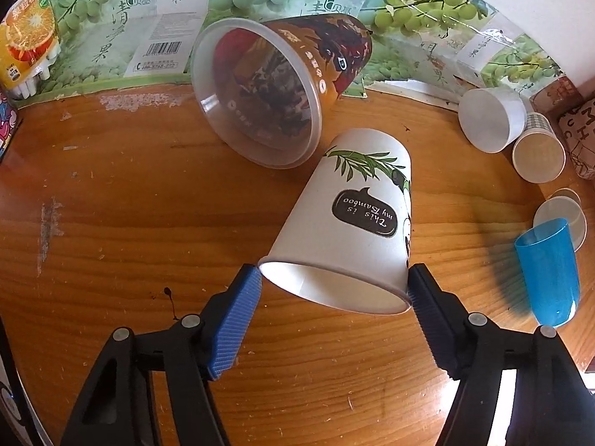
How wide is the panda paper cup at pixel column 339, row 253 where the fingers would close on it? 5.5 centimeters
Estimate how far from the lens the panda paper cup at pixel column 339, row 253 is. 9.3 centimeters
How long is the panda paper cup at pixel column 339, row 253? 9.3 centimeters
